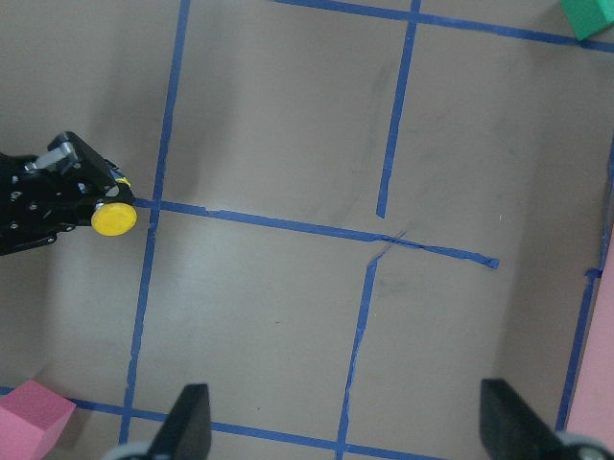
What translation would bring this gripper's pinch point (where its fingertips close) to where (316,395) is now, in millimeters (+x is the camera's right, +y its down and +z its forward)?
(-7, 131, 343)

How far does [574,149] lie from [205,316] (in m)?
0.445

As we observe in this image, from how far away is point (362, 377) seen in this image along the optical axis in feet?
1.640

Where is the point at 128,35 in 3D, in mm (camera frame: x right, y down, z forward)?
(-200, -207, 479)

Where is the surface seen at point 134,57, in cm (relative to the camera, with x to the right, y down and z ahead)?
(-19.3, -18.5, 48.0)

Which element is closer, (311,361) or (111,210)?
(111,210)

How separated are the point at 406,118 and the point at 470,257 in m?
0.168

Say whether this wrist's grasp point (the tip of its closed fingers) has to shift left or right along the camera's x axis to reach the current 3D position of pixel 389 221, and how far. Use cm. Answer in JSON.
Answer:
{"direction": "right", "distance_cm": 7.3}

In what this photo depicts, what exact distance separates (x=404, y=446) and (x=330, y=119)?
377mm

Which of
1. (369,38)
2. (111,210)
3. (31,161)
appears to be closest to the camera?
(31,161)

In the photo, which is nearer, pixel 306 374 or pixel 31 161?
pixel 31 161

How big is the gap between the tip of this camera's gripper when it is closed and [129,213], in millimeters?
301

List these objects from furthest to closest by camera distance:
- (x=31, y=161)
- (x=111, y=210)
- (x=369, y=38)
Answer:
1. (x=369, y=38)
2. (x=111, y=210)
3. (x=31, y=161)

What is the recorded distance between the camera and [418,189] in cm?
48.5

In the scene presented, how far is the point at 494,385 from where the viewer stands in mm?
139

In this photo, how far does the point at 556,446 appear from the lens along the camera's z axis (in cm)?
10.9

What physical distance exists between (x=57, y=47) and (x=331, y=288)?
0.400 metres

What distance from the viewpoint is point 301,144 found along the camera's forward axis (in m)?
0.484

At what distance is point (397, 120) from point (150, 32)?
0.284 meters

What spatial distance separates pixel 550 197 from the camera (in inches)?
19.01

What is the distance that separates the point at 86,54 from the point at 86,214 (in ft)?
0.690

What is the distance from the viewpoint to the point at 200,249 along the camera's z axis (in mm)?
494

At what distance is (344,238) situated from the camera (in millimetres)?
490

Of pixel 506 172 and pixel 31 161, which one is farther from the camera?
pixel 506 172

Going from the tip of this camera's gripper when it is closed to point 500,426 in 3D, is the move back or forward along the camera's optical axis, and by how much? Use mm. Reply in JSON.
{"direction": "back", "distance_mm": 29}

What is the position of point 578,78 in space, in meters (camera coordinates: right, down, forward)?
(0.286, -0.160, 0.474)

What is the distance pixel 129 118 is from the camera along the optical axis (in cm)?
48.5
